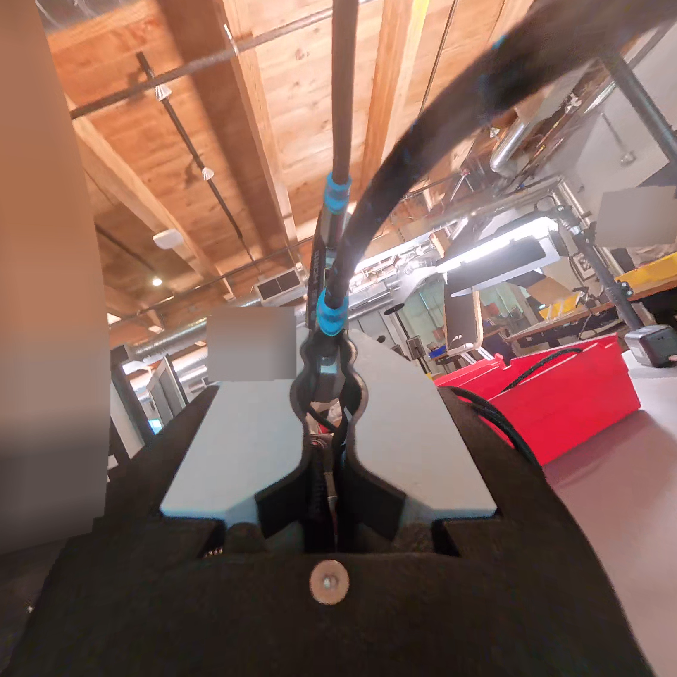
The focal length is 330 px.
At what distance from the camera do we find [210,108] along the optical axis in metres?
2.79

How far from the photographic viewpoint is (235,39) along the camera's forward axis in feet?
6.79

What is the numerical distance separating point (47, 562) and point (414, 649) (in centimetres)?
29.6

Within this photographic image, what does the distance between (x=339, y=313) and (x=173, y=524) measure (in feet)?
0.26

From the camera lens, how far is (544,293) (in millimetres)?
2748

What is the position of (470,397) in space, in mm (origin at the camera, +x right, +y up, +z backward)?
(129, -62, -332)

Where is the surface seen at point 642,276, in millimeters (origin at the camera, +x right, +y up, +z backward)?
(1911, 374, -2189)

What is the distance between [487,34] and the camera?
3.40 meters

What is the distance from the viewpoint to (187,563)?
5.2 centimetres

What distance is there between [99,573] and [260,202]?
452.7 centimetres

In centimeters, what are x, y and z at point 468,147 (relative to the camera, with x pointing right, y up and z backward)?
(164.1, 239.1, -442.4)

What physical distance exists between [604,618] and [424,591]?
1.09 inches

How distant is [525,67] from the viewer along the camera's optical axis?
46mm

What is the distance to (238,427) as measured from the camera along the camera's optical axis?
3.13 inches

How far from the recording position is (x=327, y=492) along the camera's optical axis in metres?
0.19

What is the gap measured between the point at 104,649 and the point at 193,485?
2.7 centimetres

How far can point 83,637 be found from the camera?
4.3cm

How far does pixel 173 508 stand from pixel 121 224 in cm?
425.0
